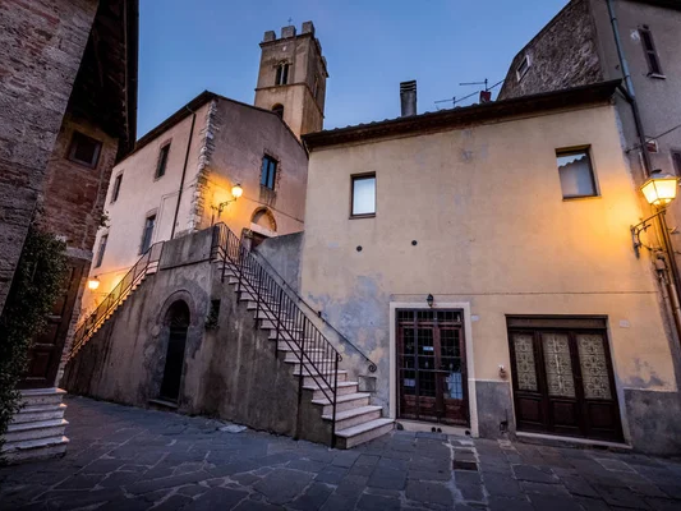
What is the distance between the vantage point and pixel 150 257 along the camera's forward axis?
11048 millimetres

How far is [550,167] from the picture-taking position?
7.70m

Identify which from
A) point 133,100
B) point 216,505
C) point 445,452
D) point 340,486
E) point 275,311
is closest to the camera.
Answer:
point 216,505

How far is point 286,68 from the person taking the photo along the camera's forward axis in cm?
2441

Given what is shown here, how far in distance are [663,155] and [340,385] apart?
9114 mm

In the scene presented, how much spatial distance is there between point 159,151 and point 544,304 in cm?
1610

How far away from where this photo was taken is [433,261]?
792 cm

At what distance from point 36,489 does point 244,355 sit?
153 inches

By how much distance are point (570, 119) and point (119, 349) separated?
47.3 feet

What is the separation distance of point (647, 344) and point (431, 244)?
450cm

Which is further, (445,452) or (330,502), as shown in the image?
(445,452)

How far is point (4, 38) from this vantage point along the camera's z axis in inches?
170

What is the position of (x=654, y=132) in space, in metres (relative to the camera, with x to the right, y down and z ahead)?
(7.47, -2.94, 7.80)

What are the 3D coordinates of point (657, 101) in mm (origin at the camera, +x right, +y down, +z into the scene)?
(7778, -3787, 8054)

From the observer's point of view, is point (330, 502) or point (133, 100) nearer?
point (330, 502)

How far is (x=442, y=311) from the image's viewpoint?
7635mm

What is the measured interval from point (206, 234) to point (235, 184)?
472cm

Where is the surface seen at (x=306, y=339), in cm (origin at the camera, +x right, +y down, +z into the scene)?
(-89, 214, 821)

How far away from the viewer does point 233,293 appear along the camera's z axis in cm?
807

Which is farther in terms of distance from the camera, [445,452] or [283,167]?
[283,167]

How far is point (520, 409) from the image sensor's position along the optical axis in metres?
6.78

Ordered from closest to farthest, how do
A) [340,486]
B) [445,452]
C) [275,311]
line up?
1. [340,486]
2. [445,452]
3. [275,311]

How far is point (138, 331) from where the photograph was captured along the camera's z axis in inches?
394
